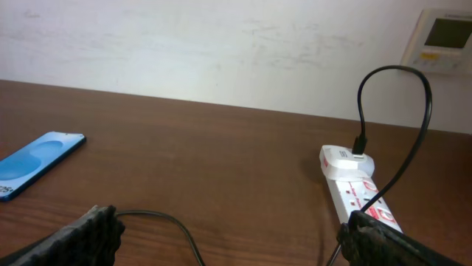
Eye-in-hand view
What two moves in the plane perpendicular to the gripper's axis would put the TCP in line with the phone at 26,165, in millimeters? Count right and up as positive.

[-308, -119]

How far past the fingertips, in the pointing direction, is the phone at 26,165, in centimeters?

22.5

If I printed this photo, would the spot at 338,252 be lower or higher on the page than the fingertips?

lower

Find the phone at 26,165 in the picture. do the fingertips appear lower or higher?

lower

